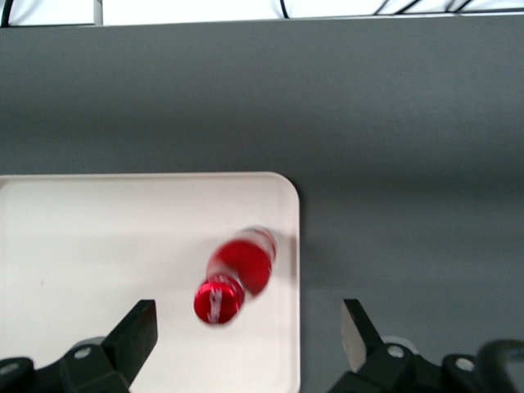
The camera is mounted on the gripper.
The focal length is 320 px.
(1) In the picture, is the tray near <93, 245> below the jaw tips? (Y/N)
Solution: N.
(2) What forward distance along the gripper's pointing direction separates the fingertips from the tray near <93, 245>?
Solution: Approximately 0.211 m.
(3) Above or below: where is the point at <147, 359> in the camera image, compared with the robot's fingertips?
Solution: The point at <147, 359> appears below the robot's fingertips in the camera image.
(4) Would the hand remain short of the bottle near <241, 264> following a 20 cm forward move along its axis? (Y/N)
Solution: N
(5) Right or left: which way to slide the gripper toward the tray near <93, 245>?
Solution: Hmm, left.
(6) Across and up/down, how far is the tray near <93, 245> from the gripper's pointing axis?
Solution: Shift 0.194 m left and 0.031 m down.
